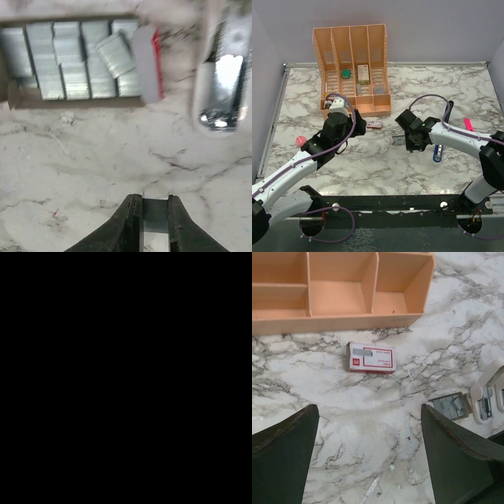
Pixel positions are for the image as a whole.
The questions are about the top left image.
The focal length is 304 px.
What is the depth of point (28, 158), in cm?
17.6
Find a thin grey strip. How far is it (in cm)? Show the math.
Pixel: (155, 216)
Edges: (154, 232), (155, 199)
Size in pixels = √((155 − 154)² + (232 − 199)²) = 33 px
Real size ≈ 1.7 cm
Depth = focal length × real size / size in pixels = 304 × 1.7 / 33 = 15.7 cm
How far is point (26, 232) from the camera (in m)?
0.20
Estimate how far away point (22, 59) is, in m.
0.15
